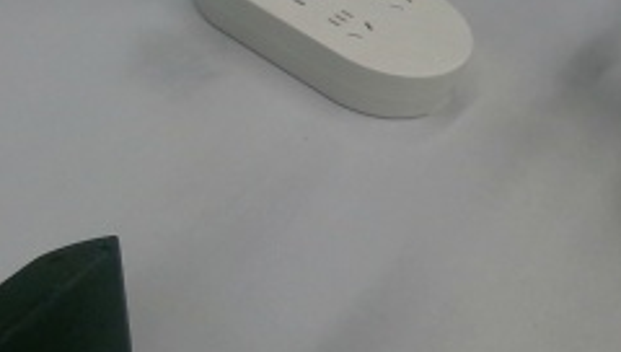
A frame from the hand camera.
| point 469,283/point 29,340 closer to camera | point 29,340 |
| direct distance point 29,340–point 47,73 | 0.26 meters |
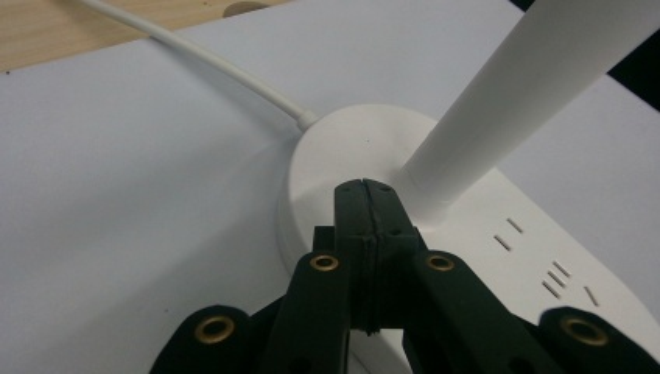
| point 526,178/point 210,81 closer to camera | point 210,81 |
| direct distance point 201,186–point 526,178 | 0.19 meters |
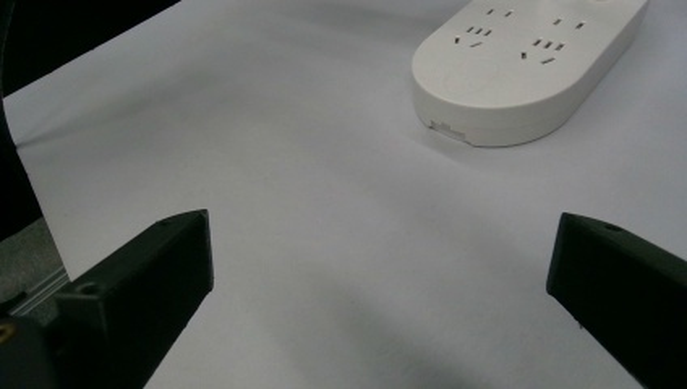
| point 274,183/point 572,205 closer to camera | point 572,205 |
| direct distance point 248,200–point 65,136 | 0.25 meters |
